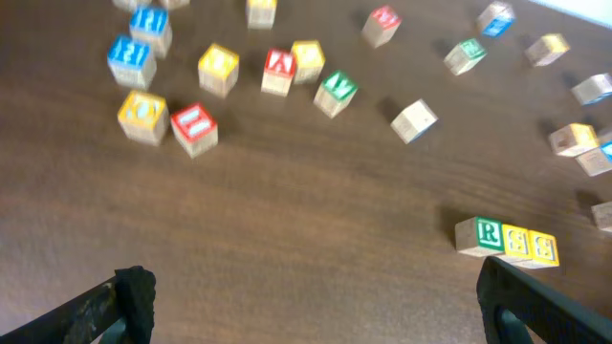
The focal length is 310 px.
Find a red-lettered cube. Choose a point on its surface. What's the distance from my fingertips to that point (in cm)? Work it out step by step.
Where the fingertips would meet: pixel (303, 282), depth ≈ 9.5 cm
Red-lettered cube: pixel (194, 124), depth ≈ 27.4 cm
Forward = object depth − fingertip depth = 27.4 − 9.5 = 17.9 cm
Right of the fingertips ≈ -9.8 cm
Down from the fingertips ≈ -7.6 cm
Distance = √(forward² + right² + down²) = √(17.9² + (-9.8)² + (-7.6)²) = 21.8 cm
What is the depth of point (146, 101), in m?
0.271
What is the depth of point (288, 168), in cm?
31.2
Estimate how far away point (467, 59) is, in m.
0.404
